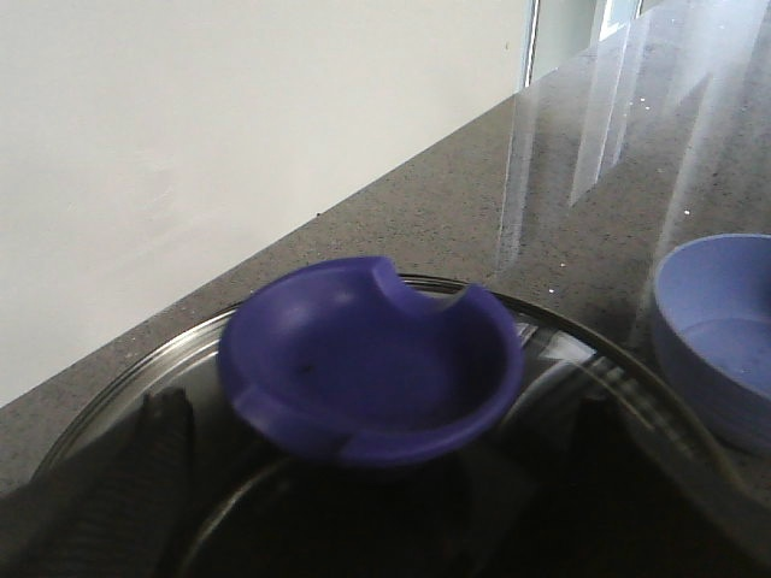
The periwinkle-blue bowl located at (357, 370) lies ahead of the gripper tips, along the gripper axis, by 2.7 centimeters.
